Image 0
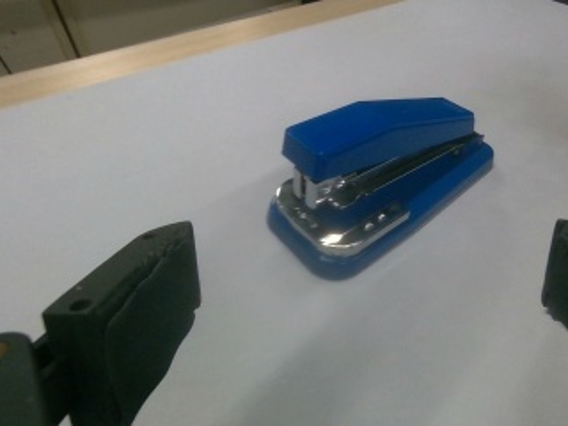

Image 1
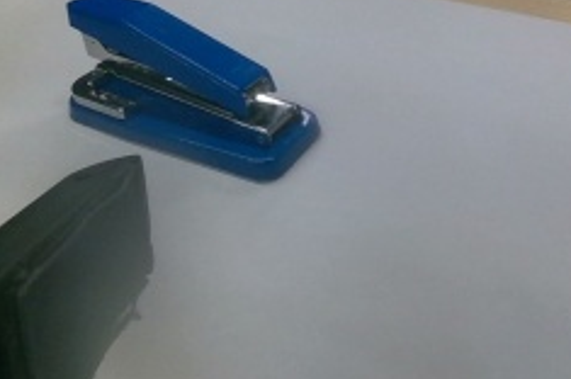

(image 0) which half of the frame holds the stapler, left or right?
Right.
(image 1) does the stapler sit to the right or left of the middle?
Left.
